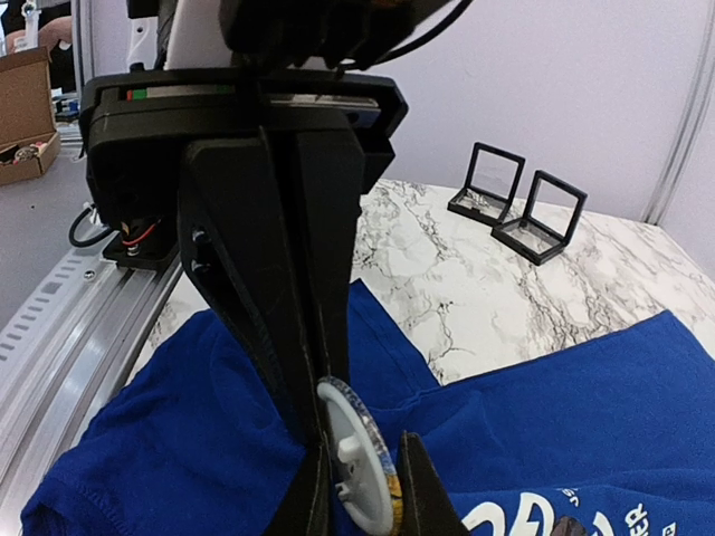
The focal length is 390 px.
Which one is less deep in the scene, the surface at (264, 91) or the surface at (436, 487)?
surface at (436, 487)

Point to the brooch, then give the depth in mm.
(363, 446), 74 millimetres

